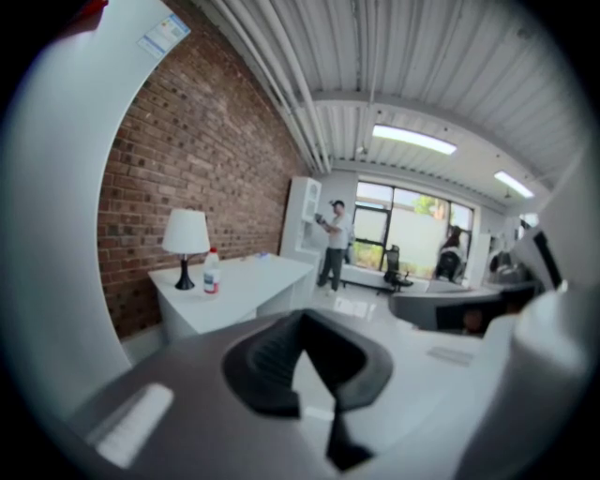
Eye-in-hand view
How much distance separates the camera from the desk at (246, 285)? 0.73 metres
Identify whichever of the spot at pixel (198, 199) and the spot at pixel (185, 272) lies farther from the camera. the spot at pixel (198, 199)
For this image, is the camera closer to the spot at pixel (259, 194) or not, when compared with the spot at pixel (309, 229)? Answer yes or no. yes
